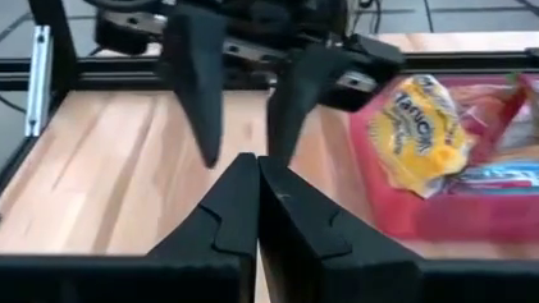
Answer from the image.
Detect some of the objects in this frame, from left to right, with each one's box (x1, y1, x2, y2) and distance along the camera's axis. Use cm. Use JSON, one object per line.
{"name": "yellow snack bag", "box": [369, 75, 472, 198], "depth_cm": 34.2}
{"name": "red snack bag", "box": [449, 84, 526, 165], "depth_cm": 39.7}

